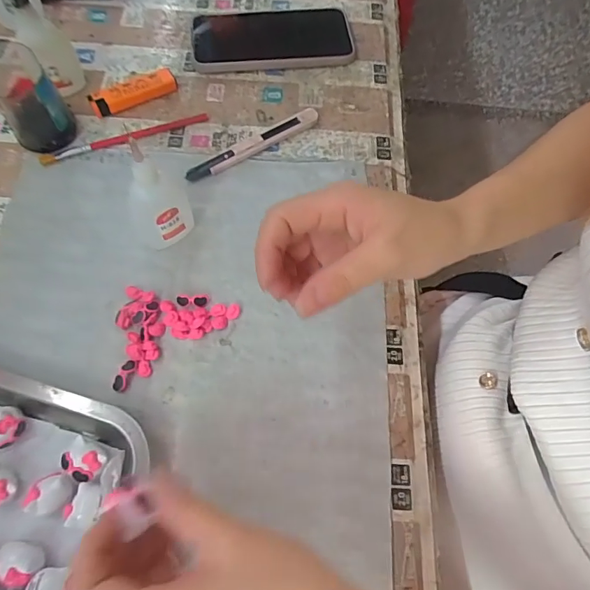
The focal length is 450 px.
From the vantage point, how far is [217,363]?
1.069 feet

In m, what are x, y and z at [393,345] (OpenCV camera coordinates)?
(0.074, 0.038, 0.337)

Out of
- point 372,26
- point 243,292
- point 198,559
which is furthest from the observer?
point 372,26

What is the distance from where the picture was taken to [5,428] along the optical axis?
283 mm

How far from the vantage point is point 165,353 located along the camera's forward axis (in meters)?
0.328

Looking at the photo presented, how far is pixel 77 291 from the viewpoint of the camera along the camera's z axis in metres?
0.346

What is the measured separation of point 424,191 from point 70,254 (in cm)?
114.2

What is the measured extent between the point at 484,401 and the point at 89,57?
1.561 ft

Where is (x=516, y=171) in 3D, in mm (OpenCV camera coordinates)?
(142, -79, 288)

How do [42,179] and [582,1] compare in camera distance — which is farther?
[582,1]

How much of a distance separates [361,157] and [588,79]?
58.21 inches

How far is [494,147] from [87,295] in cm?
136.1

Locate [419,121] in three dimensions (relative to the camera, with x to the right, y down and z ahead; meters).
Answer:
(0.362, -0.504, 1.310)

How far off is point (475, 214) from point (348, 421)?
0.159 metres

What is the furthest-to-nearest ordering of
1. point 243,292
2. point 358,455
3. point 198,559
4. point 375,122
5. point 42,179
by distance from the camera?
1. point 375,122
2. point 42,179
3. point 243,292
4. point 358,455
5. point 198,559

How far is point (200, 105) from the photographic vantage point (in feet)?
1.388

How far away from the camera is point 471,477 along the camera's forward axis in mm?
311

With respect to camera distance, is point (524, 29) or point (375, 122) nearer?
point (375, 122)

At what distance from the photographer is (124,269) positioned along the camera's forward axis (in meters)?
0.354

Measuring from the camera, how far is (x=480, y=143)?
136.0 cm

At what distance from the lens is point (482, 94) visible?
1415 mm

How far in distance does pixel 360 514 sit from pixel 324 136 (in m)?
0.315

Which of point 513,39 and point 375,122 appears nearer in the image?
point 375,122
